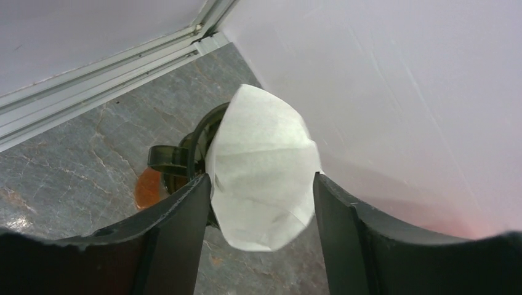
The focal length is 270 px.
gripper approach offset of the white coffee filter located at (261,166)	1.8 centimeters
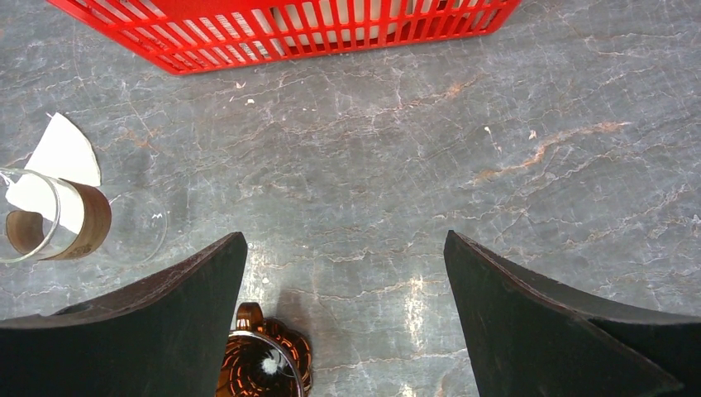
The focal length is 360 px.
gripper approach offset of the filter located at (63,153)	22.9 centimeters
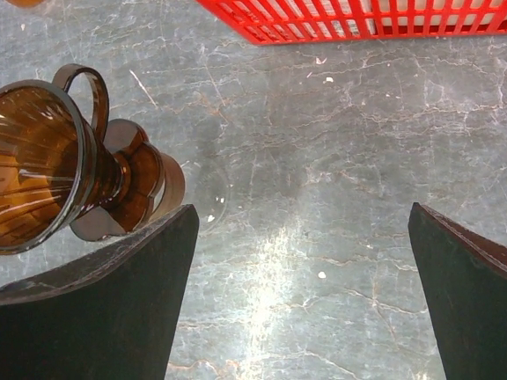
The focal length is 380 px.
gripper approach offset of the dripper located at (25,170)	8.7 centimeters
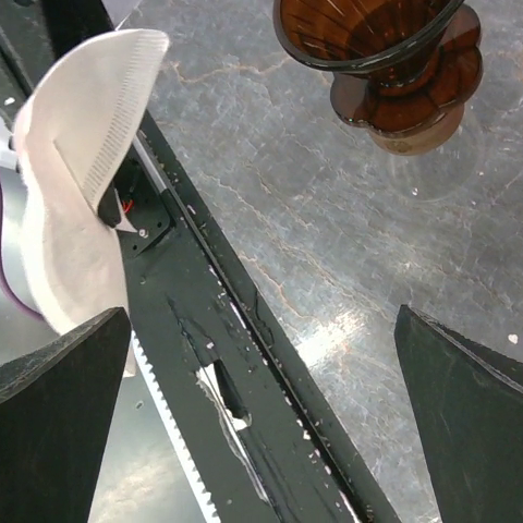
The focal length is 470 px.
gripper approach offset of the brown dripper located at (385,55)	12.7 centimeters
